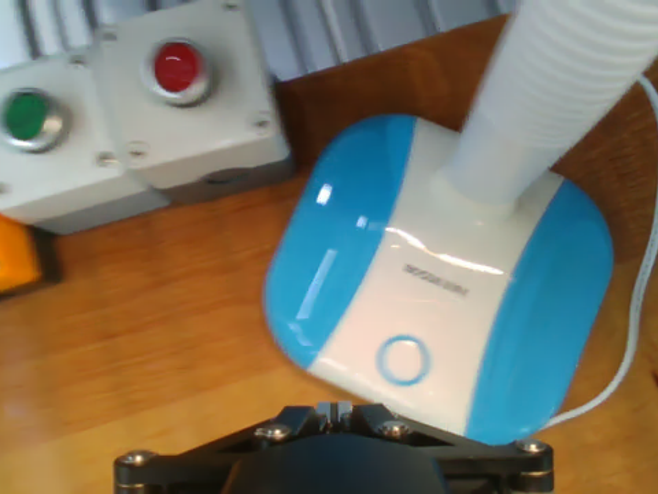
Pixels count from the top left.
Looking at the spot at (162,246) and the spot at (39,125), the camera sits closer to the spot at (39,125).
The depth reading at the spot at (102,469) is 0.404 m.
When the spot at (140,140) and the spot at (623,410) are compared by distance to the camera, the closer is the spot at (140,140).
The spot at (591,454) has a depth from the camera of 0.393 m.
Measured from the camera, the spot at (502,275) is 0.353 m away.
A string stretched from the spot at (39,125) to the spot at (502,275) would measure 0.264 m.
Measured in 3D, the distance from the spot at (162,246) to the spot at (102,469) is 0.148 m.
